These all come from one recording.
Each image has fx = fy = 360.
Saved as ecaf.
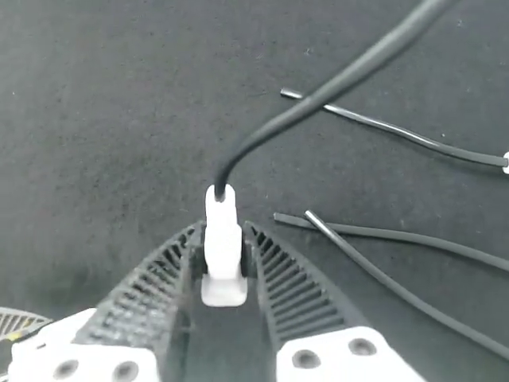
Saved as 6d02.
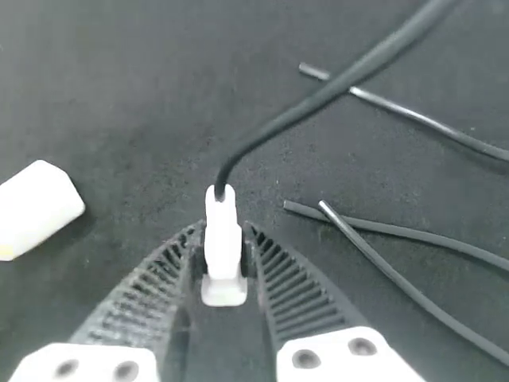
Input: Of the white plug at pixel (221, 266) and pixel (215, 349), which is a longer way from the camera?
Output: My answer is pixel (215, 349).
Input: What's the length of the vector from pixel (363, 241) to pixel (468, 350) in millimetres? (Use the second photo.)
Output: roughly 63 mm
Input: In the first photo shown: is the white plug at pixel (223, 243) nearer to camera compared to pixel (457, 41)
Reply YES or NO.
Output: YES.
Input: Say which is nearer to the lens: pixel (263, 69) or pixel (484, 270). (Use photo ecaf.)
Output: I'd say pixel (484, 270).
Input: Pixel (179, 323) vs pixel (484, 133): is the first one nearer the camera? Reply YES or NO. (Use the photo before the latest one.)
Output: YES.
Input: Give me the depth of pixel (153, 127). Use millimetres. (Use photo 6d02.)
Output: 208 mm, roughly.
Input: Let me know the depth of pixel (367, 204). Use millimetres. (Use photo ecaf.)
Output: Its depth is about 197 mm.
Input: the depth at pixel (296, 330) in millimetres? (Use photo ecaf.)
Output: Somewhere near 84 mm.
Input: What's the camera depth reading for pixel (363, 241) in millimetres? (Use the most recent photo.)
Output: Its depth is about 171 mm.
